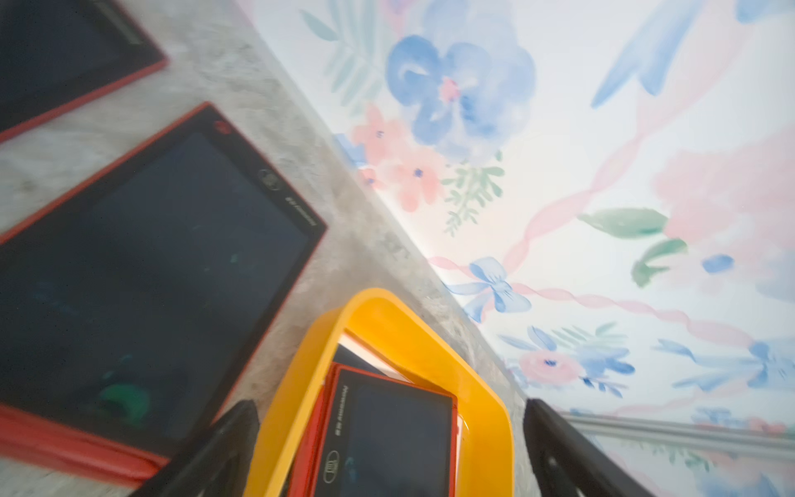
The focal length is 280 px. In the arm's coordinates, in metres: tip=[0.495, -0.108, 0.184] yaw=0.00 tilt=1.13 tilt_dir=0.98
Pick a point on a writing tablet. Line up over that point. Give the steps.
Writing tablet: at (75, 49)
Where the gripper would land: (213, 392)
Gap right in the image ≈ -0.119 m
Gap up in the image ≈ 0.188 m
Image right, in the arm's axes = (cos(yaw), sin(yaw)) = (cos(0.00), sin(0.00)) = (1.000, 0.000)
Image up, in the arm's axes = (-sin(yaw), cos(yaw)) = (0.000, 1.000)
Move = gap right × image right + gap up × image up = -0.119 × (1.000, 0.000) + 0.188 × (0.000, 1.000) = (-0.119, 0.188) m
New position = tip + move = (0.495, -0.108) + (-0.119, 0.188) = (0.376, 0.080) m
Distance to move = √((-0.119)² + 0.188²) = 0.222 m
Lined up before moving (within 0.02 m)? 0.222 ≥ 0.02, so no
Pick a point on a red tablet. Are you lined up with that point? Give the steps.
Red tablet: at (150, 271)
Where the gripper would land: (213, 392)
Gap right in the image ≈ -0.051 m
Gap up in the image ≈ 0.069 m
Image right, in the arm's axes = (cos(yaw), sin(yaw)) = (cos(0.00), sin(0.00)) = (1.000, 0.000)
Image up, in the arm's axes = (-sin(yaw), cos(yaw)) = (0.000, 1.000)
Move = gap right × image right + gap up × image up = -0.051 × (1.000, 0.000) + 0.069 × (0.000, 1.000) = (-0.051, 0.069) m
New position = tip + move = (0.495, -0.108) + (-0.051, 0.069) = (0.444, -0.039) m
Distance to move = √((-0.051)² + 0.069²) = 0.086 m
Lined up (within 0.02 m)? 0.086 ≥ 0.02, so no
